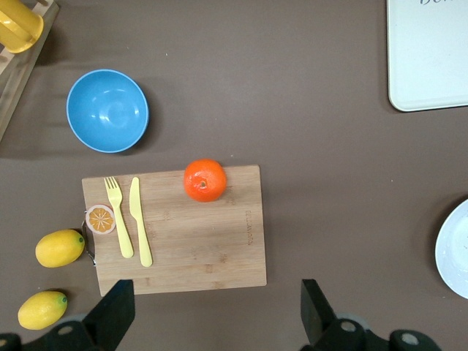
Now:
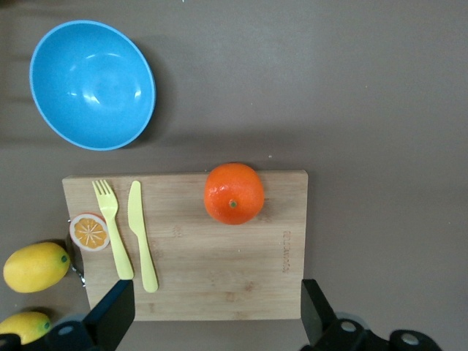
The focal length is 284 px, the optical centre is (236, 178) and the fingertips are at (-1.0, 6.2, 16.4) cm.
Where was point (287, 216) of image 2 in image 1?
[247, 199]
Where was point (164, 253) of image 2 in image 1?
[156, 233]
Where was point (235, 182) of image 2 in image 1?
[204, 169]
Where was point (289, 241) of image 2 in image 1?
[250, 219]
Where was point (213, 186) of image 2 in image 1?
[189, 174]
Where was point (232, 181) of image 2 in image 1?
[202, 169]
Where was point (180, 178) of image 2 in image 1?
[167, 173]
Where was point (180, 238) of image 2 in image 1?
[168, 221]
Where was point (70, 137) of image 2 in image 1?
[90, 144]
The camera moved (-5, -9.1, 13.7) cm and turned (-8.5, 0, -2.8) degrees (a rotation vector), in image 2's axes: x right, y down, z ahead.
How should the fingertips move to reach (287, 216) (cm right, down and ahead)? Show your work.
In image 1: (247, 199)
Lens distortion: small
Without the rotation = (247, 199) rotated by (8.5, 0, 2.8) degrees = (247, 157)
Shift in y = 157 - 216 = -59 px
Pixels from centre = 157 - 178 = -21 px
Depth = (focal length · move down - pixels from centre · move ahead) / shift = (284 · (-9.1) - (-21) · 13.7) / (-59) = (-2584.4 - (-287.7)) / (-59) = -2296.7 / (-59) = 38.9 cm
Right of the camera = (x - centre x) · depth / focal length = (287 - 236) · 38.9 / 284 = 7.0 cm
Down from the camera = (y - centre y) · depth / focal length = (216 - 178) · 38.9 / 284 = 5.2 cm
From the fingertips = (right, down, depth) - fingertips = (7.0, 5.2, 38.9) - (-1.0, 6.2, 16.4) = (8.0, -1.0, 22.5) cm
Between the fingers? no
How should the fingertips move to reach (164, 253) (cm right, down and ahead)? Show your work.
In image 1: (156, 233)
Lens distortion: small
Without the rotation = (156, 233) rotated by (8.5, 0, 2.8) degrees = (156, 186)
Shift in y = 186 - 253 = -67 px
Pixels from centre = 186 - 178 = 8 px
Depth = (focal length · move down - pixels from centre · move ahead) / shift = (284 · (-9.1) - 8 · 13.7) / (-67) = (-2584.4 - 109.6) / (-67) = -2694 / (-67) = 40.2 cm
Right of the camera = (x - centre x) · depth / focal length = (164 - 236) · 40.2 / 284 = -10.2 cm
Down from the camera = (y - centre y) · depth / focal length = (253 - 178) · 40.2 / 284 = 10.6 cm
From the fingertips = (right, down, depth) - fingertips = (-10.2, 10.6, 40.2) - (-1.0, 6.2, 16.4) = (-9.2, 4.4, 23.8) cm
Between the fingers? no
